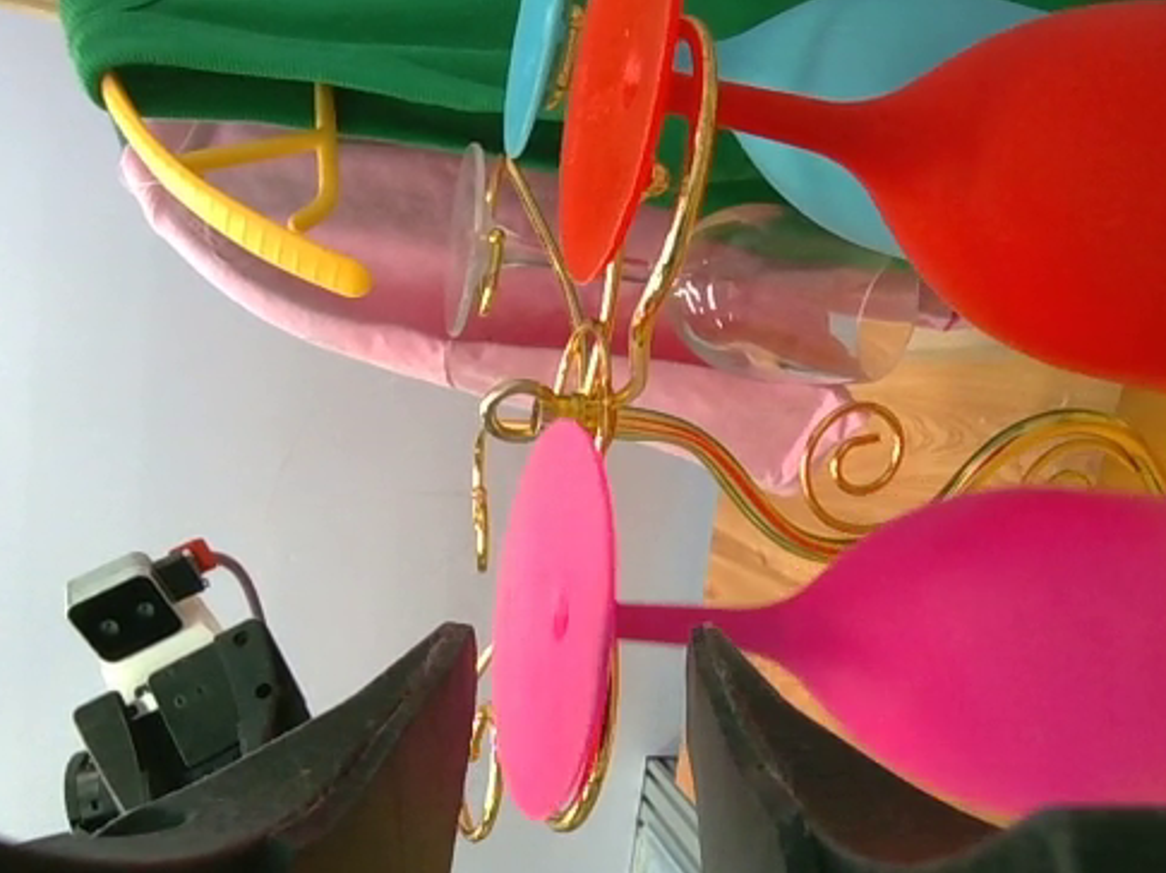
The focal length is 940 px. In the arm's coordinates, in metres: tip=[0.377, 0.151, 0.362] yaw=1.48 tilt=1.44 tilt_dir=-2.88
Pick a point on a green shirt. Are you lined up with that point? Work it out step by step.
Green shirt: at (212, 39)
Going straight down, the gripper lands at: (1106, 689)
Gap right in the picture ≈ -0.131 m
Gap up in the picture ≈ 0.222 m
Picture right, in the arm's axes = (cos(yaw), sin(yaw)) = (cos(1.48), sin(1.48)) = (0.091, 0.996)
Picture up, in the arm's axes = (-sin(yaw), cos(yaw)) = (-0.996, 0.091)
Move = gap right * picture right + gap up * picture up = -0.131 * (0.091, 0.996) + 0.222 * (-0.996, 0.091) = (-0.233, -0.110) m
Goal = tip + move = (0.377, 0.151) + (-0.233, -0.110) = (0.144, 0.041) m
Distance to move = sqrt((-0.233)^2 + (-0.110)^2) = 0.258 m
Lined up (within 0.02 m)? 0.258 >= 0.02, so no
